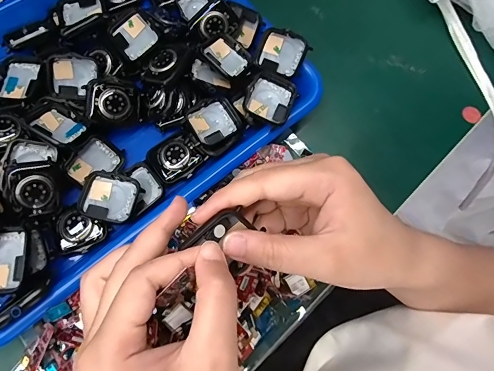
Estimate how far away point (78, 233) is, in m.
0.26
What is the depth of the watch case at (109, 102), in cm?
28.9
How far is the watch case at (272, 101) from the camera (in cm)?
29.1
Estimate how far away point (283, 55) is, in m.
0.30
